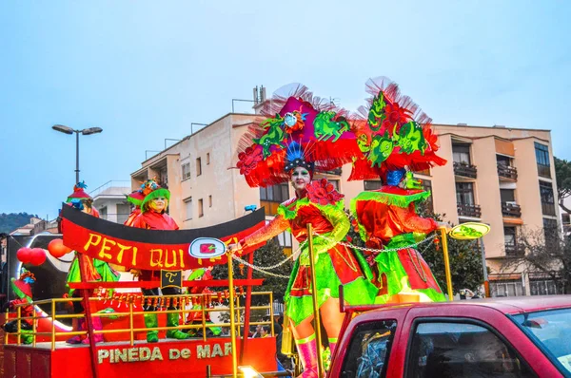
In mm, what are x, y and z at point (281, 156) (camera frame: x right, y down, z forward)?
(-47, -362, 7664)

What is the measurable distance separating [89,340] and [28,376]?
5.10 ft

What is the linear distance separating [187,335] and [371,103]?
4093 millimetres

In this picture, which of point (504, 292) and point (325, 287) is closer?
point (325, 287)

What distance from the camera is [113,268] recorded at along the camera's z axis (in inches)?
441

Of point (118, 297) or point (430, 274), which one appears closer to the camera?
point (430, 274)

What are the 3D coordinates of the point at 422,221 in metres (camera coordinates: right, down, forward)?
(1.34, 0.32, 6.81)

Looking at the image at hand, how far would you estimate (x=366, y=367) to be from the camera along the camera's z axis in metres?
3.76

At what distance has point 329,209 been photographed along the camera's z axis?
7117 mm

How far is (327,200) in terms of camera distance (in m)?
7.20

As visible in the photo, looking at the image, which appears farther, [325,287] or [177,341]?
[177,341]

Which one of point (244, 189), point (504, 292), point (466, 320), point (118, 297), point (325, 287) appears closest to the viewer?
point (466, 320)

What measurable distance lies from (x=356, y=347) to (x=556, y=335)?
46.4 inches

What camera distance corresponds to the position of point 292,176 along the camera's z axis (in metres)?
7.46

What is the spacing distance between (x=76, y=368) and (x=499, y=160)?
124 ft

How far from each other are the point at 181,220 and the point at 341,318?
31.8 meters

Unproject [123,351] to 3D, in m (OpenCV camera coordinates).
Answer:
(-1.84, 1.85, 7.88)

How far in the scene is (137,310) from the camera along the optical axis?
946 centimetres

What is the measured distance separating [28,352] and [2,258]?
273 inches

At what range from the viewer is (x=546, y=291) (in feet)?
136

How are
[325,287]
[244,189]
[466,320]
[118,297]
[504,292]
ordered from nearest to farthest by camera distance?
[466,320] < [325,287] < [118,297] < [244,189] < [504,292]

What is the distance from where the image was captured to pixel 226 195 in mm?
33062

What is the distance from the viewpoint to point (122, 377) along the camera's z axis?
309 inches
